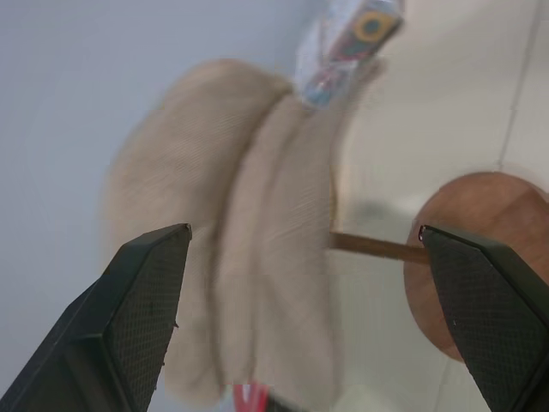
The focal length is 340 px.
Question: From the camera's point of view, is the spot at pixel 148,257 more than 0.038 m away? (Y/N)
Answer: Y

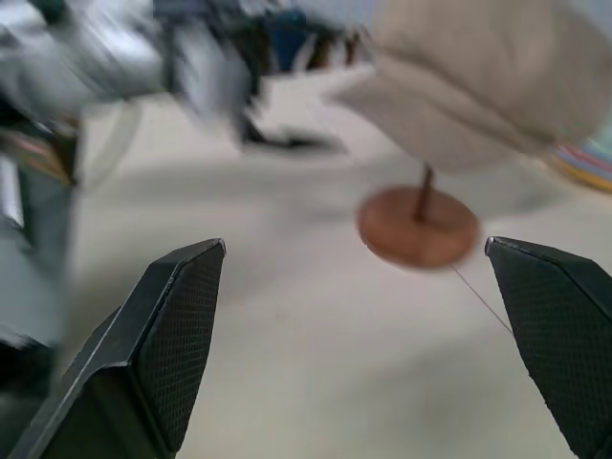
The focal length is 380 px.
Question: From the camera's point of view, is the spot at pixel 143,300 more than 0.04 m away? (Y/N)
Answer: Y

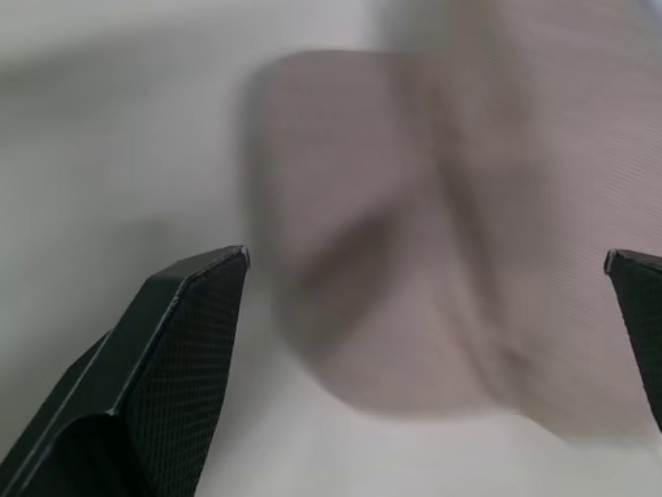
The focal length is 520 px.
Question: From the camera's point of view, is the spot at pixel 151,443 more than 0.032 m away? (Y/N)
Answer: Y

